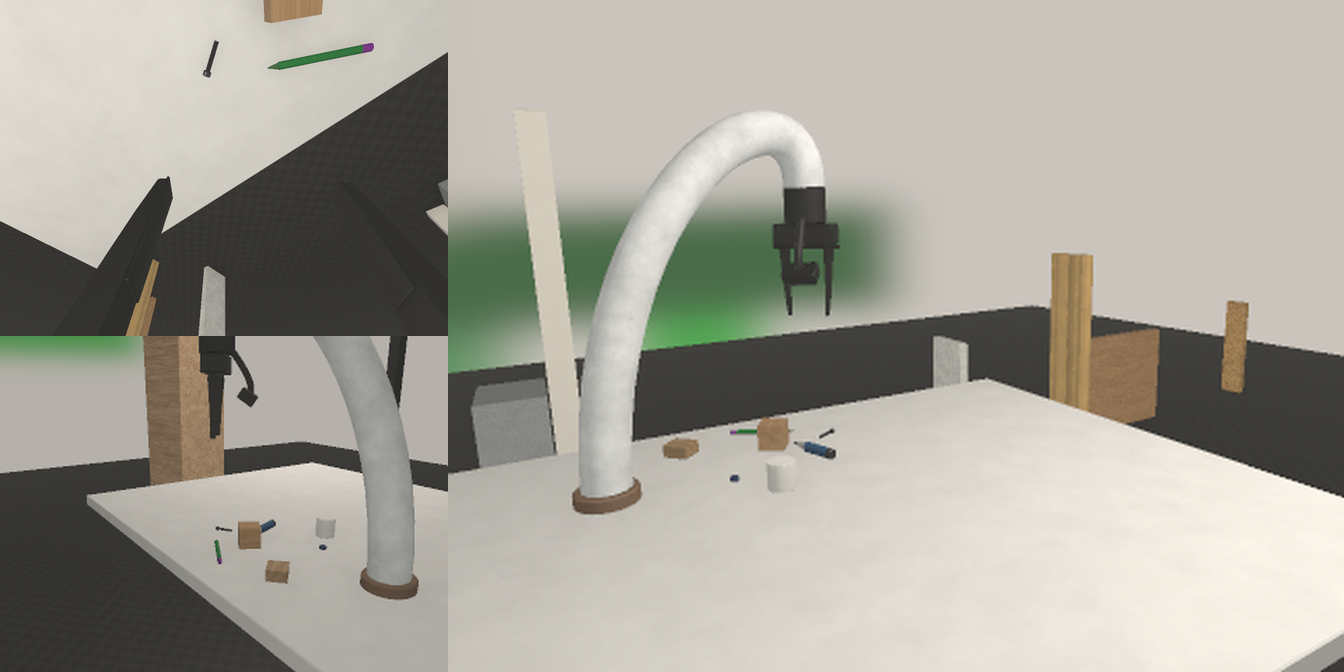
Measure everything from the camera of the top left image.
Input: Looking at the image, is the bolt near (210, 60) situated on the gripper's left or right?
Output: The bolt near (210, 60) is positioned to the gripper's left.
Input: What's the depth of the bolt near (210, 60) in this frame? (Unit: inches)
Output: In this image, the depth of the bolt near (210, 60) is roughly 10.0 inches.
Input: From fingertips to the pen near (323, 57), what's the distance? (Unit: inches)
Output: Right now, the pen near (323, 57) is 9.1 inches from the gripper tips.
